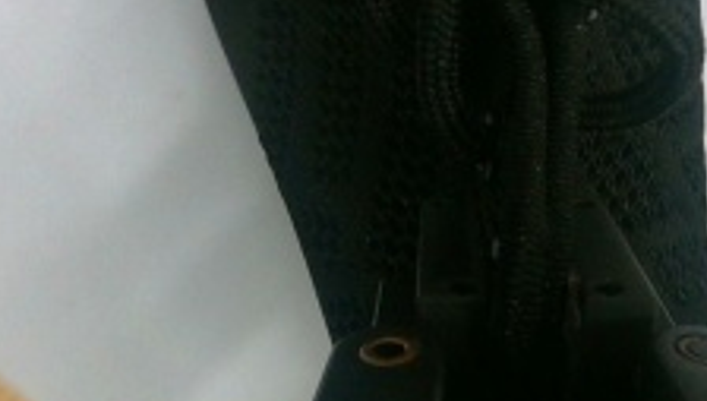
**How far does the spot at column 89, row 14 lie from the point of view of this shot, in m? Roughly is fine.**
About 0.17m from the camera.

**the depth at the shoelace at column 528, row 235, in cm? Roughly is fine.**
The camera is 8cm from the shoelace at column 528, row 235.

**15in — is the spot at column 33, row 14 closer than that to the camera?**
yes

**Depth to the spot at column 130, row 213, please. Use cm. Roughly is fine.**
Roughly 18cm from the viewpoint.

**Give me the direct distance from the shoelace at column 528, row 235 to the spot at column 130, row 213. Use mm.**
It comes to 126mm.

